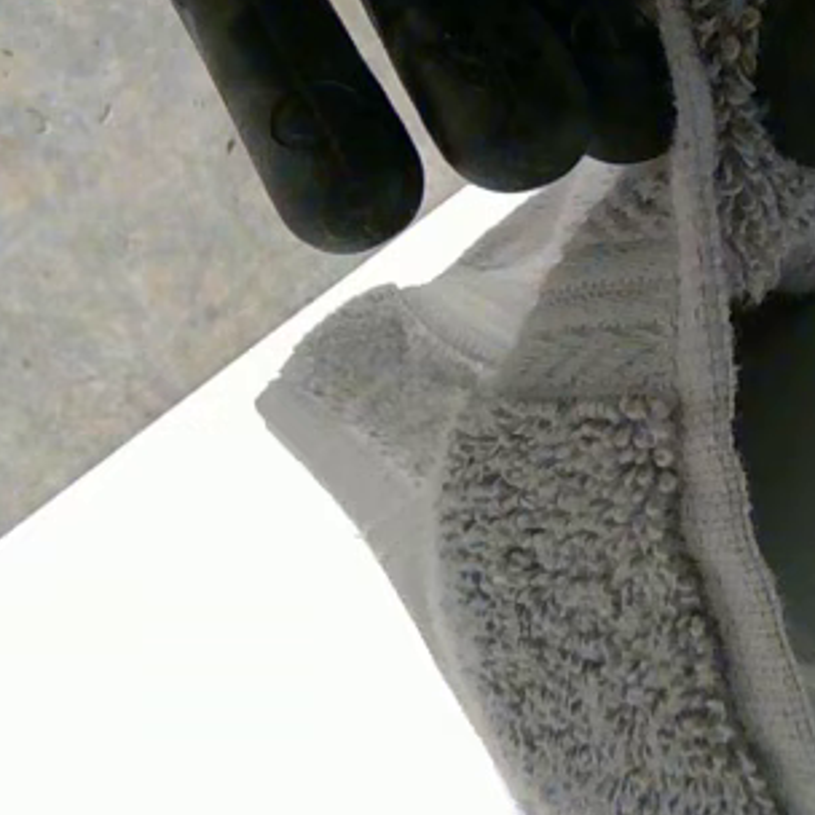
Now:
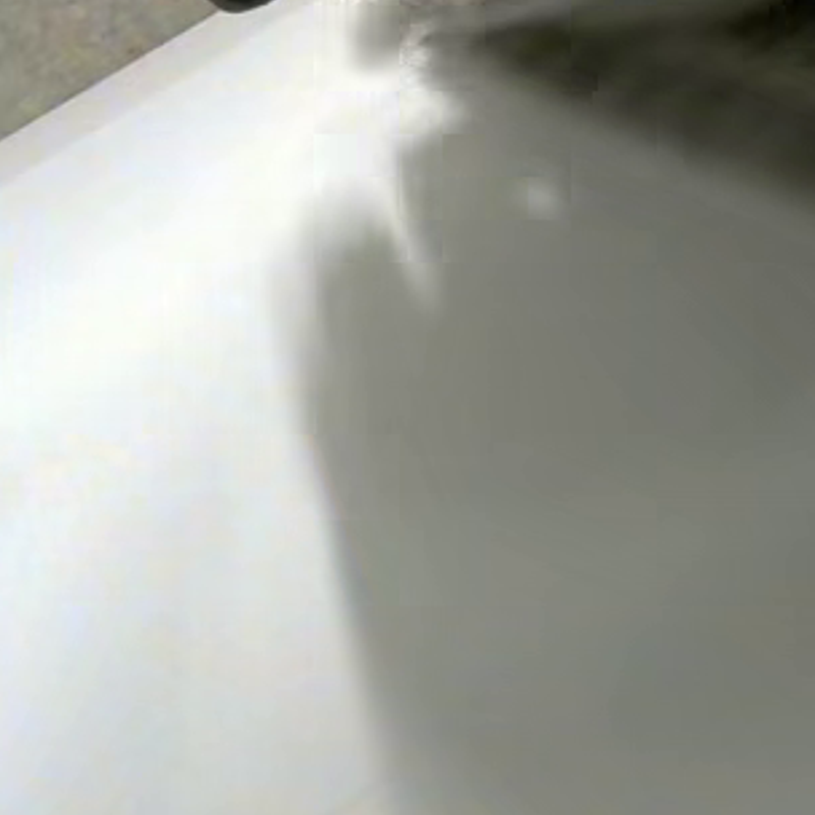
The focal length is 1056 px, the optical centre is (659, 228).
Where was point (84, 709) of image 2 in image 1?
out of view
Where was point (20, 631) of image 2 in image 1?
out of view
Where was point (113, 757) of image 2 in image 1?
out of view
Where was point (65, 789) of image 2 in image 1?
out of view
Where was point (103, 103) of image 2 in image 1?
[124, 475]
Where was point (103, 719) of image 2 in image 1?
out of view
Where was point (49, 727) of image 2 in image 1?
out of view
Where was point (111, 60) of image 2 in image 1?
[129, 426]
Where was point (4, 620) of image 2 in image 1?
out of view
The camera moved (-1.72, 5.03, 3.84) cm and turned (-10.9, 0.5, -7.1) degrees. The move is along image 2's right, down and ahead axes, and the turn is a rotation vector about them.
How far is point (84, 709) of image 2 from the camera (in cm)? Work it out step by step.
In image 1: out of view, so can't triangulate
Depth by eye ≈ 20.2 cm
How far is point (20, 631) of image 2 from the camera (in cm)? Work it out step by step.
In image 1: out of view, so can't triangulate
Depth by eye ≈ 22.5 cm
